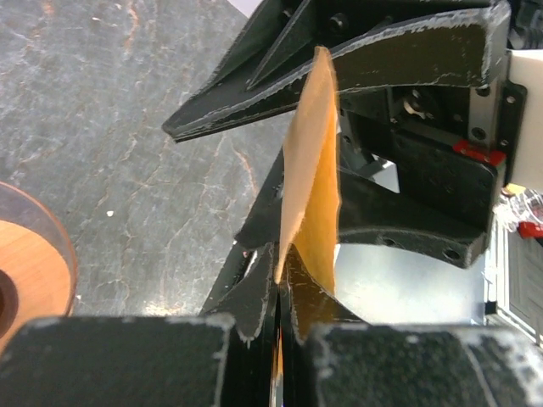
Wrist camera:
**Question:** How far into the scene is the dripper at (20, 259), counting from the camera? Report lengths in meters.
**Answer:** About 0.252 m.

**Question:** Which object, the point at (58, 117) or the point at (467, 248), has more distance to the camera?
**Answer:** The point at (58, 117) is the more distant one.

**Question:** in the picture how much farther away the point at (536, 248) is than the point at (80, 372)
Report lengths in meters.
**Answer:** That's about 2.685 m.

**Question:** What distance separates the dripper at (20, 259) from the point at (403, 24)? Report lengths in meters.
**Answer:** I get 0.271 m.

